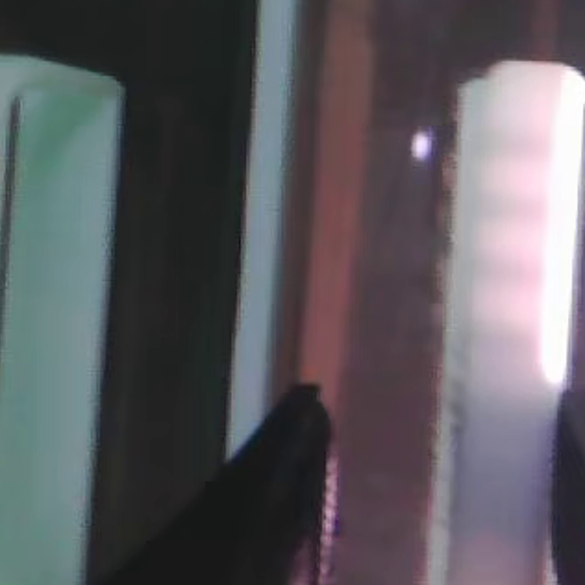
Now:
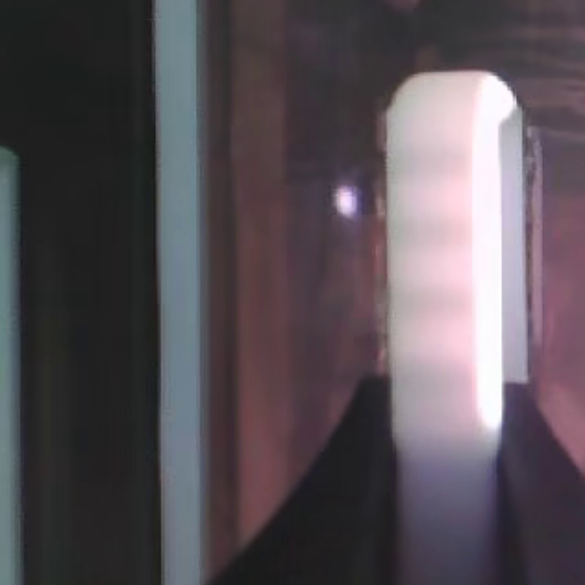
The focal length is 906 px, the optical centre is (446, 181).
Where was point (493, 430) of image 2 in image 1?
moved
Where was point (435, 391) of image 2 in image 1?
moved
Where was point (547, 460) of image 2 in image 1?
on the gripper
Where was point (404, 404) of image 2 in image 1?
moved
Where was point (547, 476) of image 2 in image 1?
on the gripper
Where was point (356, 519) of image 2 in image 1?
on the gripper
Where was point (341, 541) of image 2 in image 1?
on the gripper
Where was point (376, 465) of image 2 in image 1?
on the gripper
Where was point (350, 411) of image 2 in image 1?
on the gripper
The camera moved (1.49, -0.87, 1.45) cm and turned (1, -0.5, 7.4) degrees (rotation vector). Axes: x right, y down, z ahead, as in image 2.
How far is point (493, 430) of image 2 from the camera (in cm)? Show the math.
In image 1: it moved, so can't triangulate
Estimated depth ≈ 10.0 cm
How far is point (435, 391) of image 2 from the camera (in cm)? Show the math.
In image 1: it moved, so can't triangulate
Estimated depth ≈ 9.9 cm
